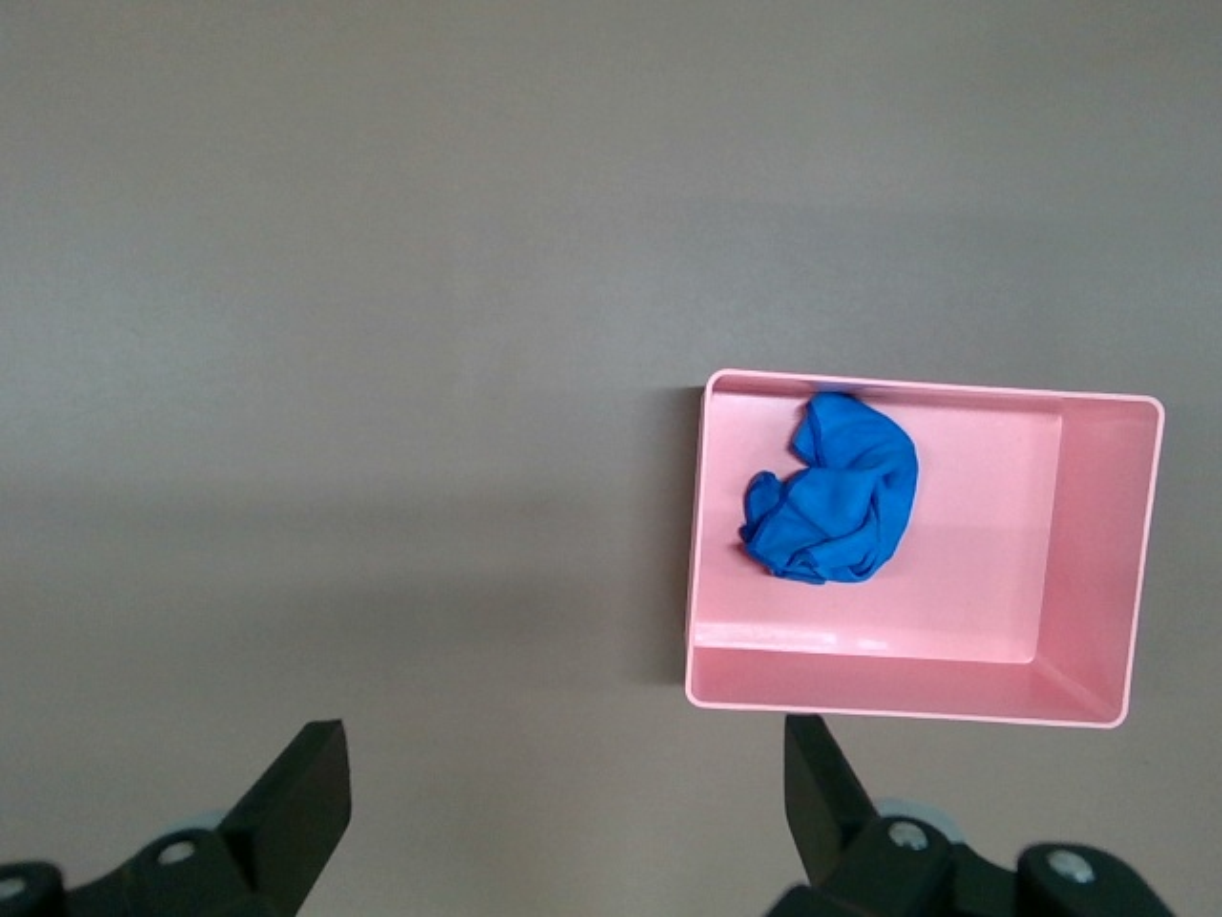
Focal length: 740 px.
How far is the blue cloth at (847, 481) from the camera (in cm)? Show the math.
True size ≈ 15.1 cm
Edges: (779, 575), (891, 423)
Size in the image = √((891 − 779)² + (575 − 423)²) = 189 px
Distance from the camera = focal length × true size ÷ size in the image = 740 × 15.1 ÷ 189 = 59.1 cm
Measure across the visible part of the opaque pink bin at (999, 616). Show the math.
True size ≈ 33.0 cm
Edges: (694, 537), (1142, 565)
Size in the image = √((1142 − 694)² + (565 − 537)²) = 449 px
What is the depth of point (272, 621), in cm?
62.9
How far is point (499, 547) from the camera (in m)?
0.62
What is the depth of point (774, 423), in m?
0.61
